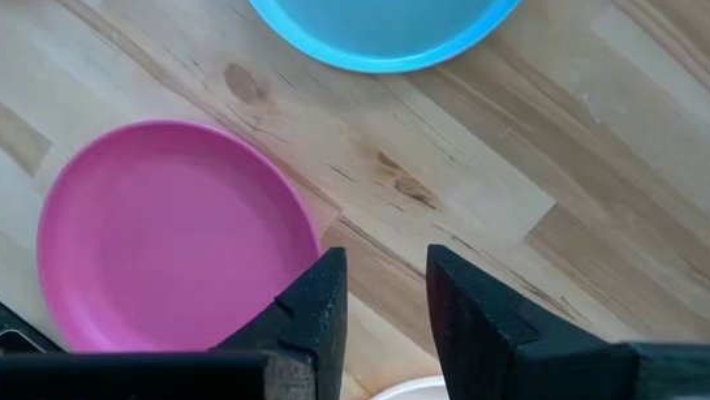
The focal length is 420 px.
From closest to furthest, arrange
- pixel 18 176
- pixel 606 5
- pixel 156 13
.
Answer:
pixel 606 5, pixel 156 13, pixel 18 176

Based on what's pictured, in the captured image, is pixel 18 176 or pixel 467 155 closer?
pixel 467 155

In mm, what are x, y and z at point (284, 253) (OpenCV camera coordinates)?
(-48, 36, 287)

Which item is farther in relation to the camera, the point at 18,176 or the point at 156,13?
the point at 18,176

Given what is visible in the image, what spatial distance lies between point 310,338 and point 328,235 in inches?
8.83

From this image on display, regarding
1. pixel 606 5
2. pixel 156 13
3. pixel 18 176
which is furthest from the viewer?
pixel 18 176

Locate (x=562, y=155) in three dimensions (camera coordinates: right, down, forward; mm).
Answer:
(127, -27, 261)

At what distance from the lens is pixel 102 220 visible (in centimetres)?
29.3

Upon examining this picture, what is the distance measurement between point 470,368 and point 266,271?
23.0 cm

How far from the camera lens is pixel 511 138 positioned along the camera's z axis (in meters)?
0.262

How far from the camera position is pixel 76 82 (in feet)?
0.930

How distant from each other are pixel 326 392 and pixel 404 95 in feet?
0.725

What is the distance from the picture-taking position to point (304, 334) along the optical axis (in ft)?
0.205

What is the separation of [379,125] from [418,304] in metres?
0.122

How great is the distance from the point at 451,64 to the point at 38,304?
0.347m

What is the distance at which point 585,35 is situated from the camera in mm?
247

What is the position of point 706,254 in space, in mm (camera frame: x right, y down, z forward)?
(217, 34, 263)

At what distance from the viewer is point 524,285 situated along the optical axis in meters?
0.278

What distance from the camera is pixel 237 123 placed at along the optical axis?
278 mm

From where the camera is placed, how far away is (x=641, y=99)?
250 mm

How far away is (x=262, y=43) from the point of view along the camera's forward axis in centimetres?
26.6

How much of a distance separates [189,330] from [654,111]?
1.101 ft
